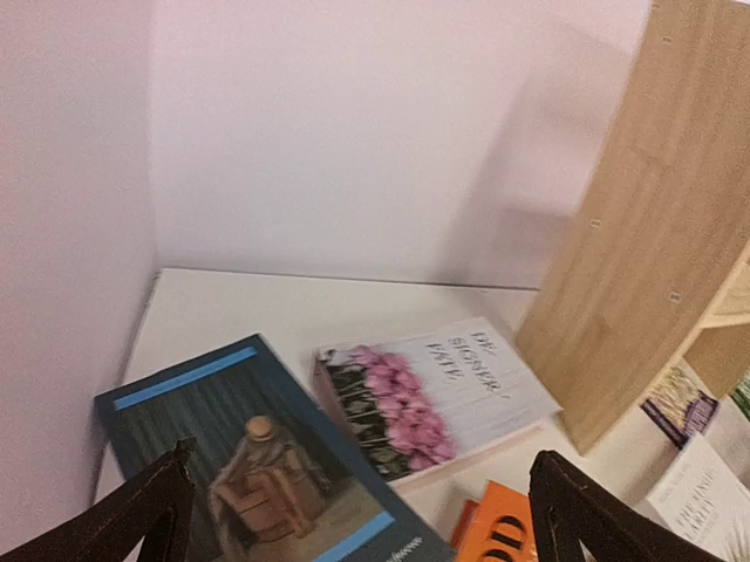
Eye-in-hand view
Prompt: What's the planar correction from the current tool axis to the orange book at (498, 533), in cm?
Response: Right by 10.6 cm, down by 20.7 cm.

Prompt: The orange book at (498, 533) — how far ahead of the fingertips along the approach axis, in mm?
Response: 84 mm.

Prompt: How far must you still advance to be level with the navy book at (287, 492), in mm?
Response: 106 mm.

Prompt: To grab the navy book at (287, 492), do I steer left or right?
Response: Left.

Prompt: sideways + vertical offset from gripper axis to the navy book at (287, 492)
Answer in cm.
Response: Left by 5.7 cm, down by 17.0 cm.

